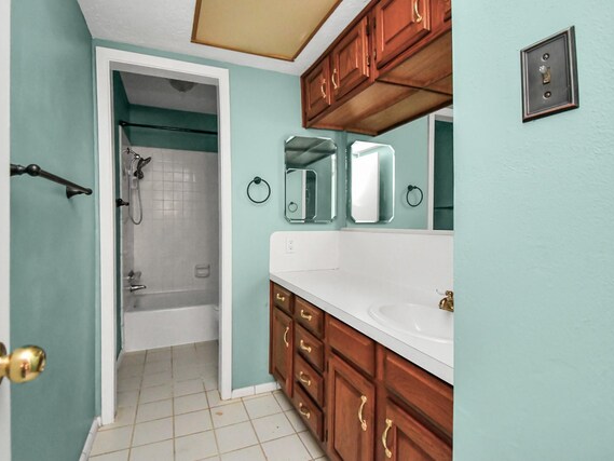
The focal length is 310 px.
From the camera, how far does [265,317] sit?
215 cm

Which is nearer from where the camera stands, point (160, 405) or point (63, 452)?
point (63, 452)

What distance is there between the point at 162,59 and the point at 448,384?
84.8 inches

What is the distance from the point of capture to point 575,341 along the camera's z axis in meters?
0.46

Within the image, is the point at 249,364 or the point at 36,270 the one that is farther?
the point at 249,364

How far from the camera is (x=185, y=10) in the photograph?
4.91 feet

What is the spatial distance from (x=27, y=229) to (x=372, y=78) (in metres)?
1.49

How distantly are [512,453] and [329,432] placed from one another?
3.40ft

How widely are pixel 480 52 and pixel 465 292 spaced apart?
0.45m

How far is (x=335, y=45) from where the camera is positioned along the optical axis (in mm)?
1780

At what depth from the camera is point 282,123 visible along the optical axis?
7.06ft

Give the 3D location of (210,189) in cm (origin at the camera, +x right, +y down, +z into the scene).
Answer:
(-115, -49, 364)

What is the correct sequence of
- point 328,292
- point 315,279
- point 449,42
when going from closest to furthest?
point 449,42 < point 328,292 < point 315,279

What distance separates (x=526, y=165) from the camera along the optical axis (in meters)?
0.52

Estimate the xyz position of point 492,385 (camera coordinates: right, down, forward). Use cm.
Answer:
(33, 27, 57)

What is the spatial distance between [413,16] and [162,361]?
285 cm

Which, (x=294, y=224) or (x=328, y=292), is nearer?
(x=328, y=292)

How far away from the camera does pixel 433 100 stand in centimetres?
165

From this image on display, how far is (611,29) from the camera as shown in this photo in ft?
1.37

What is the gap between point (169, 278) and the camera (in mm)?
3472

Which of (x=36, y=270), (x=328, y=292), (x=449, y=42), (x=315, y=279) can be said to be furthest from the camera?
(x=315, y=279)

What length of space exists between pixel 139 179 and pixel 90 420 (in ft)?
7.74

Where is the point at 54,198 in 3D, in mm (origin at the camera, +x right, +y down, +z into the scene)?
(-966, -124, 1140)
